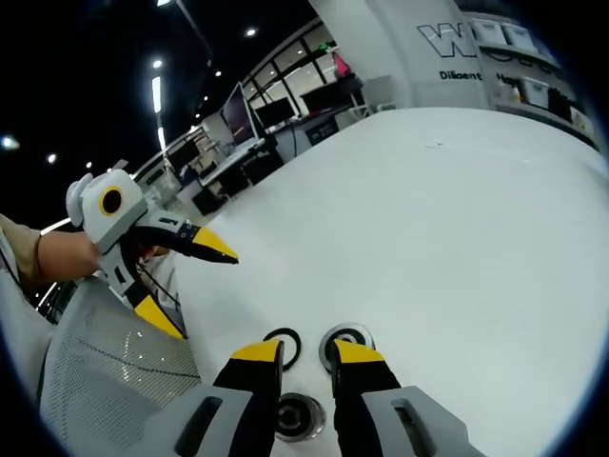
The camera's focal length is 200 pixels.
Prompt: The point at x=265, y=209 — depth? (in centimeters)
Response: about 41.6 centimeters

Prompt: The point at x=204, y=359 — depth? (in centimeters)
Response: about 19.1 centimeters

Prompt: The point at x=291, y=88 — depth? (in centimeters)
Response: about 267.2 centimeters

